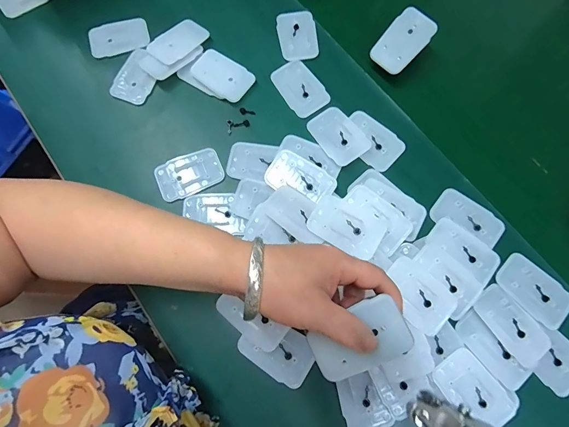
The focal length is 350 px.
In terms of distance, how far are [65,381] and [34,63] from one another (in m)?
0.398

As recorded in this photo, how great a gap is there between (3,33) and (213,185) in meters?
0.335

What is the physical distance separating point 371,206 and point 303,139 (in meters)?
0.106

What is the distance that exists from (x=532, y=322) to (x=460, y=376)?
8.8 cm

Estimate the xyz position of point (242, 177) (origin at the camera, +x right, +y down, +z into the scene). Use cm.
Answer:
(-4.5, -3.8, 37.5)

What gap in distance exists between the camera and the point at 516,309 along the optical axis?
33.4 cm

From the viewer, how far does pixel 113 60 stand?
417 mm

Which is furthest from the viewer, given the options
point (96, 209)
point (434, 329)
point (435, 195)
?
point (435, 195)

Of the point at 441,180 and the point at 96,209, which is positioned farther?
the point at 441,180

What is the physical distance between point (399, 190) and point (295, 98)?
15.7cm

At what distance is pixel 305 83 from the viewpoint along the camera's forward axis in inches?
15.91

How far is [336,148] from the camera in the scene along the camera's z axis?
378 millimetres

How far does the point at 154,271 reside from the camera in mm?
253

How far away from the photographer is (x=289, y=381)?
325mm

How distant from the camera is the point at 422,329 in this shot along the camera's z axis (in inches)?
12.58

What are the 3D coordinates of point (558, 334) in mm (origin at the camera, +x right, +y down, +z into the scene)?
(259, 114, 330)

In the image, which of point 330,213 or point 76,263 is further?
point 330,213

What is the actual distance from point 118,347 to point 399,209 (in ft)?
0.895

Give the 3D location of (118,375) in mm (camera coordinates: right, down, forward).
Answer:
(-103, 101, 218)

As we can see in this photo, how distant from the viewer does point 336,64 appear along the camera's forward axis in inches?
16.03

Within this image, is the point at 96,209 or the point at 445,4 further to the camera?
the point at 445,4

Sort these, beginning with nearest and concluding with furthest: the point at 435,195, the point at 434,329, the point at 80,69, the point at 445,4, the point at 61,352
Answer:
the point at 61,352
the point at 434,329
the point at 435,195
the point at 80,69
the point at 445,4

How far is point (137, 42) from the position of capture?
1.364 feet
